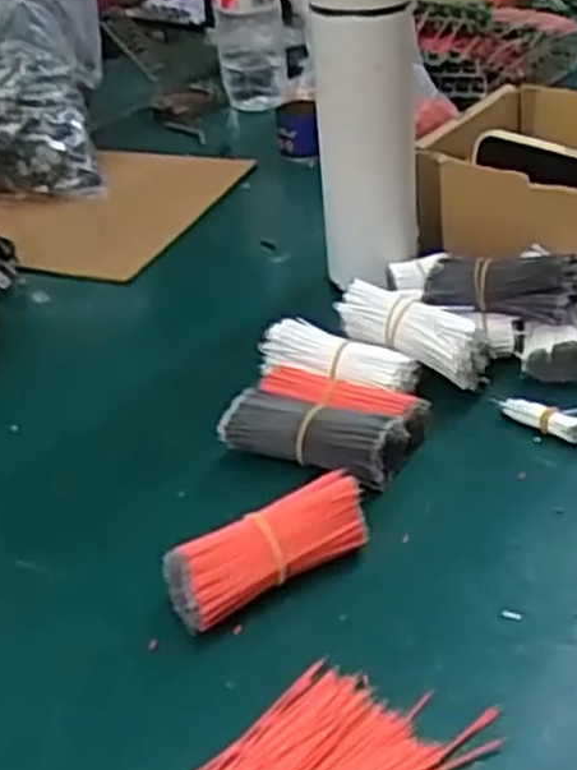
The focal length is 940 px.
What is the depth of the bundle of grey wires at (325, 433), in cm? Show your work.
Endpoints: (227, 409), (404, 460)
Physical span ~ 9.7 cm
Span in pixels = sqrt((404 - 227)**2 + (460 - 409)**2) = 184 px
Distance from the camera = focal length * physical span / span in pixels = 940 * 9.7 / 184 = 49.6 cm
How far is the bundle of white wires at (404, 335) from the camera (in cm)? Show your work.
Endpoints: (342, 295), (488, 363)
Physical span ~ 9.4 cm
Span in pixels = sqrt((488 - 342)**2 + (363 - 295)**2) = 161 px
Distance from the camera = focal length * physical span / span in pixels = 940 * 9.4 / 161 = 54.9 cm
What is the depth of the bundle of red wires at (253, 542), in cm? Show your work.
Endpoints: (169, 599), (361, 504)
Physical span ~ 9.5 cm
Span in pixels = sqrt((361 - 169)**2 + (599 - 504)**2) = 214 px
Distance from the camera = focal length * physical span / span in pixels = 940 * 9.5 / 214 = 41.7 cm
